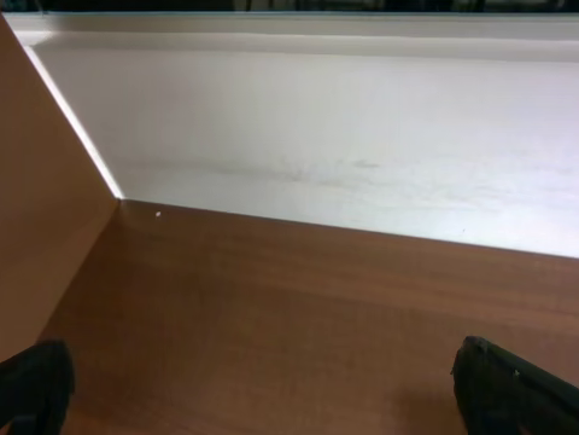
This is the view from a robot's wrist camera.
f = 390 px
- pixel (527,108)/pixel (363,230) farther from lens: Pixel (363,230).
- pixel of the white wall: (362,133)
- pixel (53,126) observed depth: 70cm.
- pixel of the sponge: Not visible.
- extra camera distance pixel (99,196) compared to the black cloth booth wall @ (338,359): No black cloth booth wall in this image.
